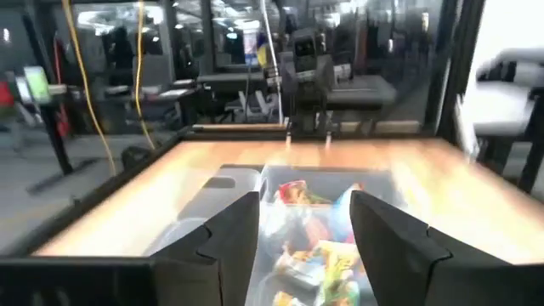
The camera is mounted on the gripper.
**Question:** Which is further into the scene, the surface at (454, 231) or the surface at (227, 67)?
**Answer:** surface at (227, 67)

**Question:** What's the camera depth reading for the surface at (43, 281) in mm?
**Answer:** 36

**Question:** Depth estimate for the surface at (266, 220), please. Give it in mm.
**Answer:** 328

